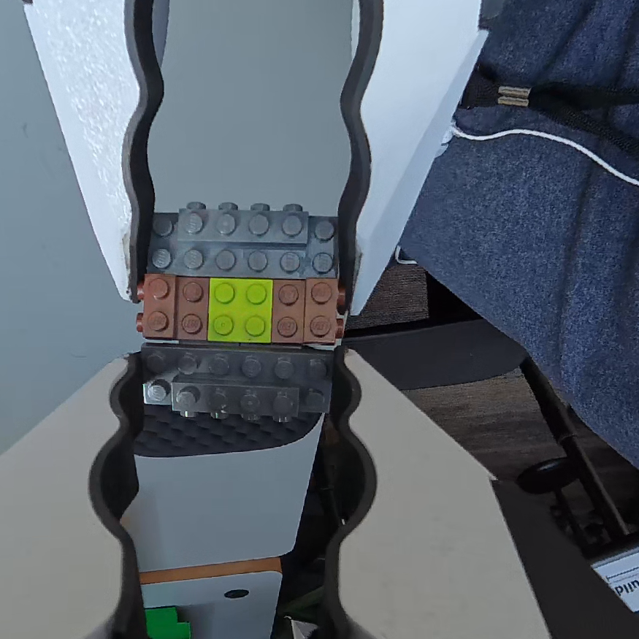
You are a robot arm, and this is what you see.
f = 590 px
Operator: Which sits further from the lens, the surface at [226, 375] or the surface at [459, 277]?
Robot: the surface at [459, 277]
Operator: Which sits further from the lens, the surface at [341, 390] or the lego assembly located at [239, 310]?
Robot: the lego assembly located at [239, 310]
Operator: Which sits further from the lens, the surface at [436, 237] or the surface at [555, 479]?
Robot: the surface at [555, 479]
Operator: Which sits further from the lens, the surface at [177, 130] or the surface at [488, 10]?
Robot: the surface at [177, 130]
